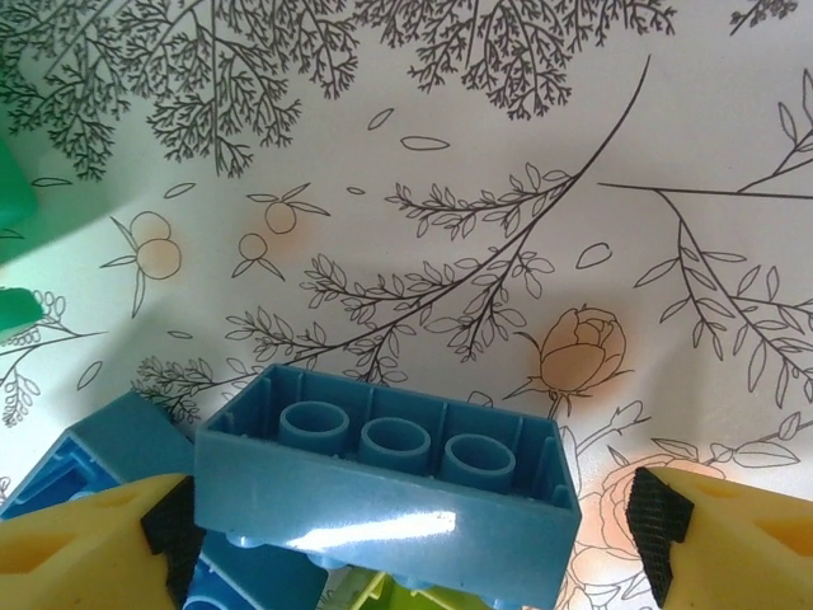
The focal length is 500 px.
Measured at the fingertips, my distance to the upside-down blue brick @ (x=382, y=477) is 2cm.
